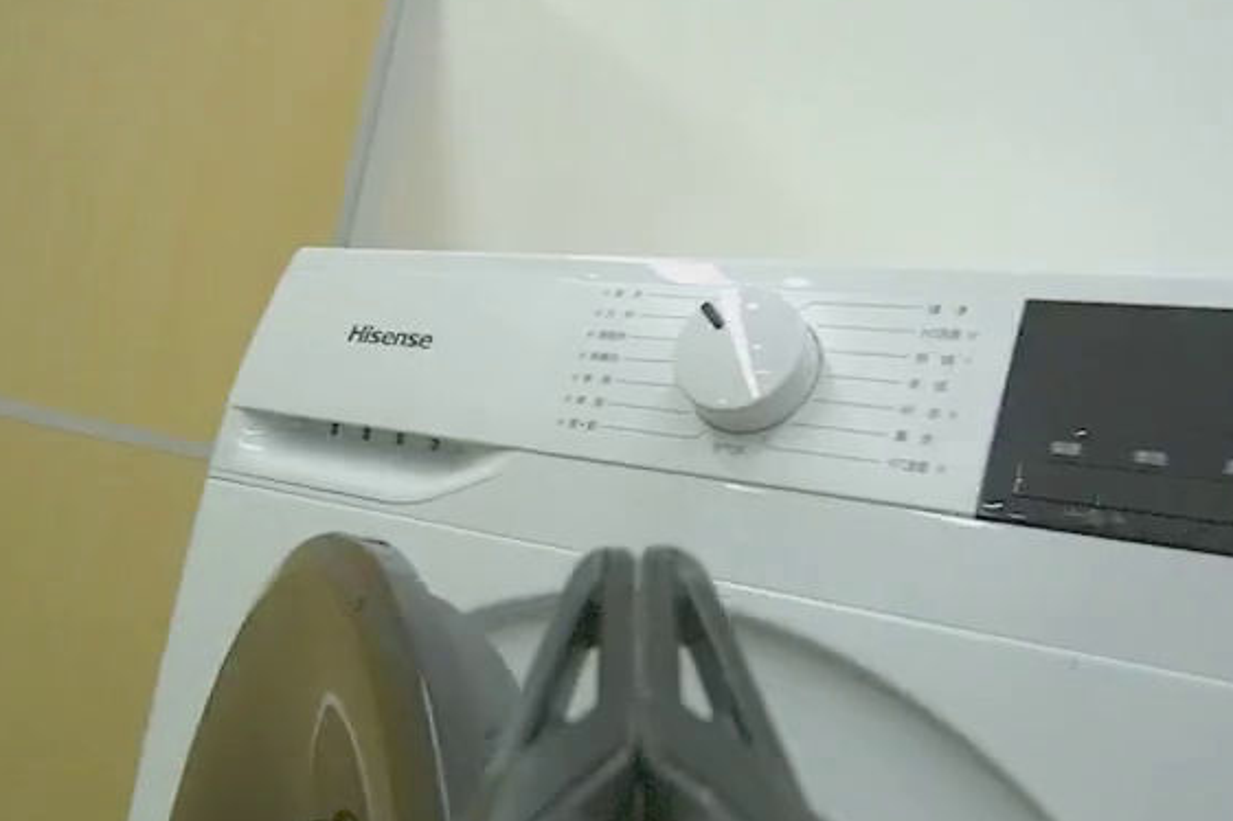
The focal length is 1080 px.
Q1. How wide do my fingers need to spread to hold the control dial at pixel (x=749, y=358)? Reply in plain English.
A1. The width of the control dial at pixel (x=749, y=358) is 0.06 meters.

